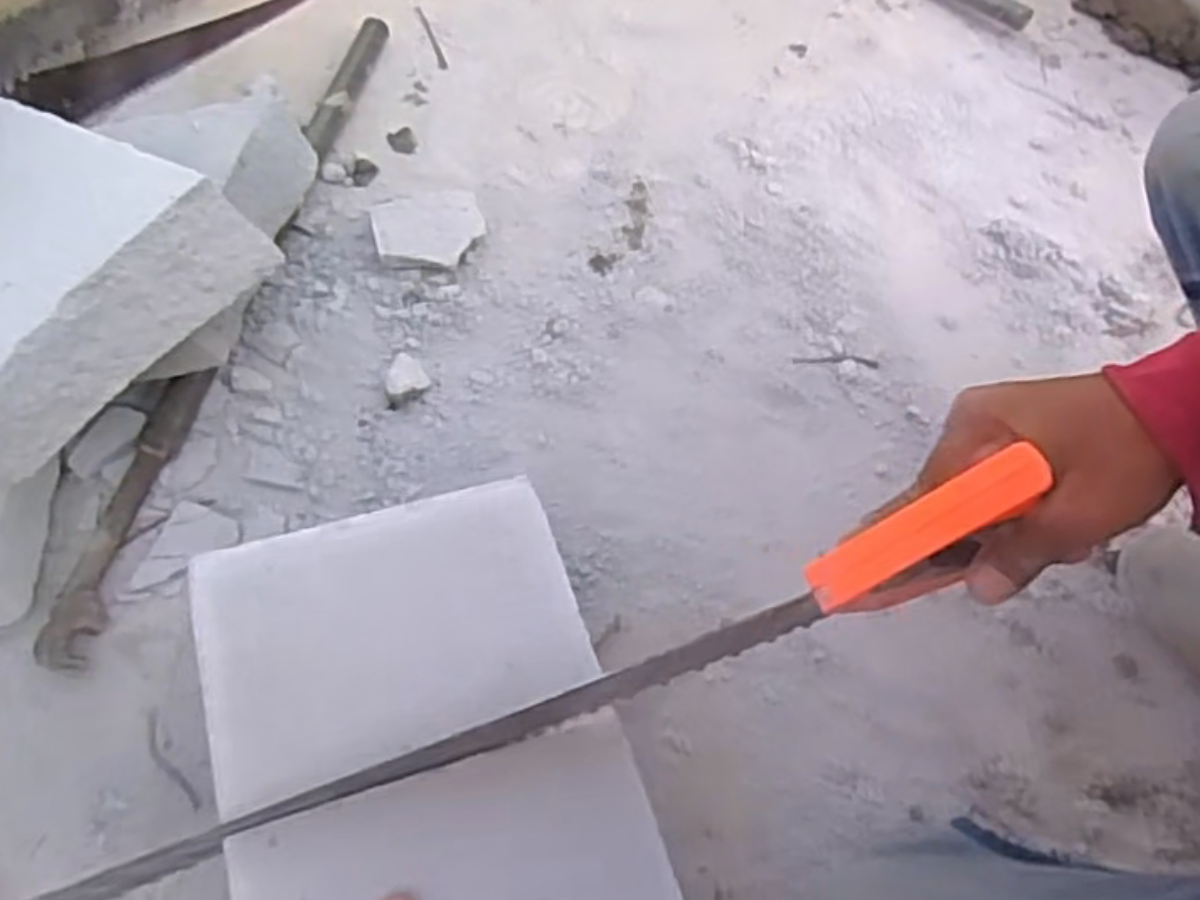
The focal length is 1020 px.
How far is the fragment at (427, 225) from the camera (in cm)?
86.0
